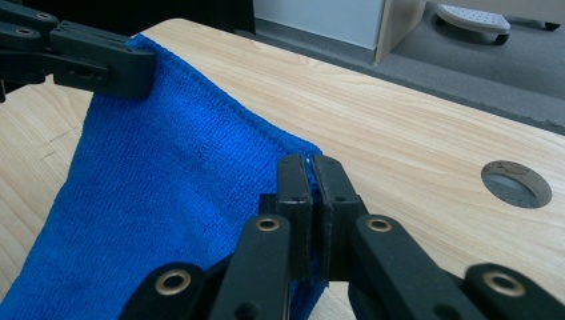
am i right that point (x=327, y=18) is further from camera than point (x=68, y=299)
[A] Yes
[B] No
[A]
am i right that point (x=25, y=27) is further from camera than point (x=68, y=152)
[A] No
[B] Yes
[A]
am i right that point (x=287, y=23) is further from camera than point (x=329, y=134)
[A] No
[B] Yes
[B]
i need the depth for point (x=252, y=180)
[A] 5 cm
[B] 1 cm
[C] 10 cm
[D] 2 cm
[C]
